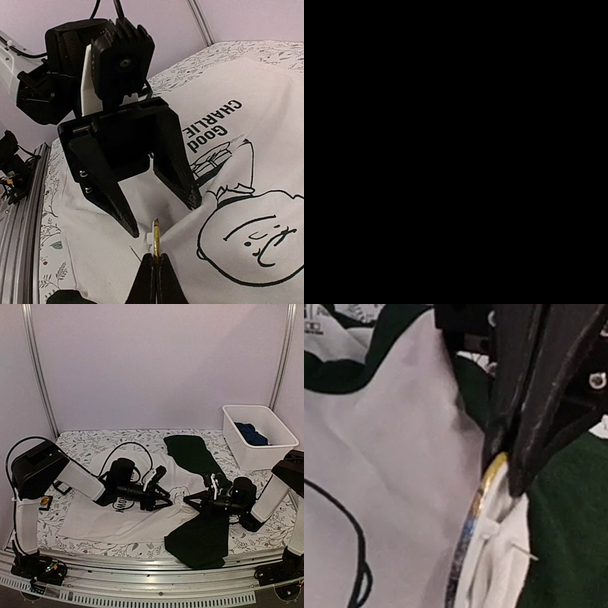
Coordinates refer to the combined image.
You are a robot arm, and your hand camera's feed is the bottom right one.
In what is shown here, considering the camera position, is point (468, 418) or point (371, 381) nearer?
point (468, 418)

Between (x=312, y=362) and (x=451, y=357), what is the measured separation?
7.5 cm

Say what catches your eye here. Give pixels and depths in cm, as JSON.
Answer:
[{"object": "brooch", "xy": [472, 542], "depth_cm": 10.6}]

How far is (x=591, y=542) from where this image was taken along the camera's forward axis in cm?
22.6

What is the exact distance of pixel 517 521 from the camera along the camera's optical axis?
4.82 inches

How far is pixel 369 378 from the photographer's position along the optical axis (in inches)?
8.13

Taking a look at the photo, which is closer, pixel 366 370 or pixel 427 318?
pixel 427 318

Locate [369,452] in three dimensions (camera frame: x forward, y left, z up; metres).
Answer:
(0.186, 0.035, 0.001)

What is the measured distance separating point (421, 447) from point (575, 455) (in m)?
0.129

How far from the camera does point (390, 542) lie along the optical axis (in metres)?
0.169

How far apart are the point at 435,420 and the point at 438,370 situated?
0.020 metres

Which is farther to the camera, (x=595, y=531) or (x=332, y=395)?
(x=595, y=531)

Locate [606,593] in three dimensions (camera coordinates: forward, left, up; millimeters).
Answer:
(207, -73, -66)

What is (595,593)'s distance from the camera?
0.670ft

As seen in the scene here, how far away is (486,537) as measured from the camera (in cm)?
10.9

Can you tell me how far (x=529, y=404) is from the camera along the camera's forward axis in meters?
0.112

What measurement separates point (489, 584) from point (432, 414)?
0.080 meters

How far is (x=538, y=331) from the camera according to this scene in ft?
0.401
